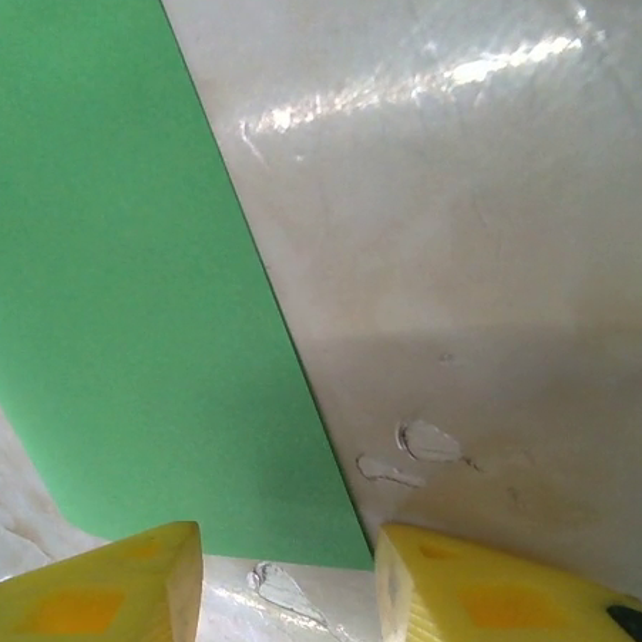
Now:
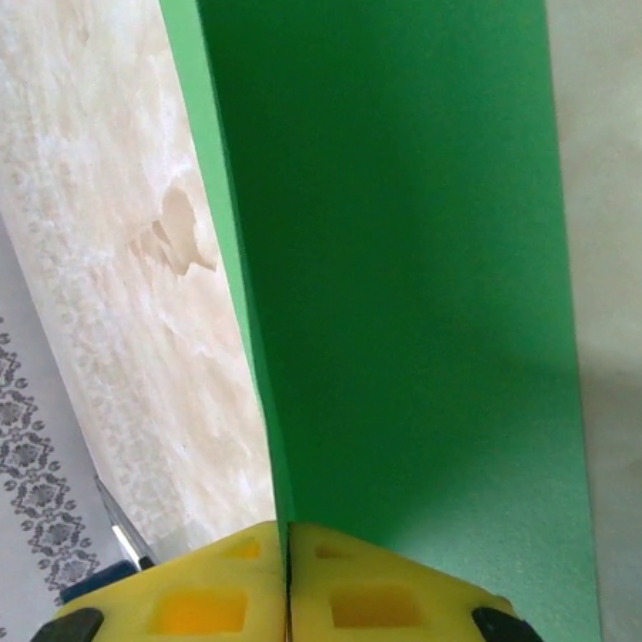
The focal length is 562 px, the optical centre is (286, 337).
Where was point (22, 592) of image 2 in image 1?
out of view
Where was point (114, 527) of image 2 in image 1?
out of view
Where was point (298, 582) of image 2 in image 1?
on the gripper
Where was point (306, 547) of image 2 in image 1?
on the gripper
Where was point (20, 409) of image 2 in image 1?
out of view
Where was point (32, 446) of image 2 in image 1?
out of view
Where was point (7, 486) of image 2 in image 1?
out of view
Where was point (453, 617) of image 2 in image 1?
on the gripper
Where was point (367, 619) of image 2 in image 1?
on the gripper
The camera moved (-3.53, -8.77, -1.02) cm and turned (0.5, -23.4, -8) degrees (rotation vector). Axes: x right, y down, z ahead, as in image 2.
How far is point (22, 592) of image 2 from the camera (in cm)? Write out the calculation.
Same point in image 1: out of view, so can't triangulate
Depth ≈ 71.4 cm
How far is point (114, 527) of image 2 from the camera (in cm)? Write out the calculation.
Same point in image 1: out of view, so can't triangulate
Depth ≈ 74.0 cm
